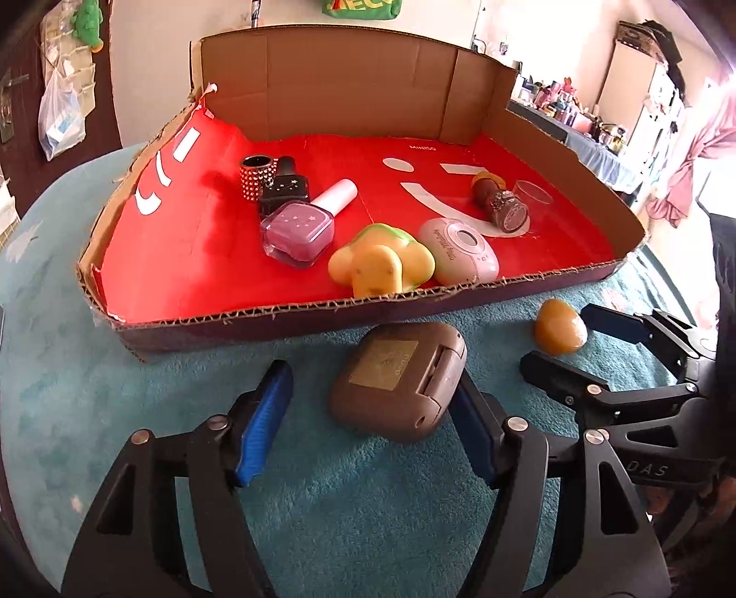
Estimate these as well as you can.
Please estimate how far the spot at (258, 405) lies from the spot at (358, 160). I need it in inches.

Close to 9.4 inches.

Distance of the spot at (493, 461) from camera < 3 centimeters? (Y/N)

N

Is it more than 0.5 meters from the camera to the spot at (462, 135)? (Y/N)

N

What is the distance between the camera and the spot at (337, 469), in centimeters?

Looks like 9.7 centimeters.

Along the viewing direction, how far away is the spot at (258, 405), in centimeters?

8.6 centimeters, roughly.

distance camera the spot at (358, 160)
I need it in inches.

About 10.0 inches.

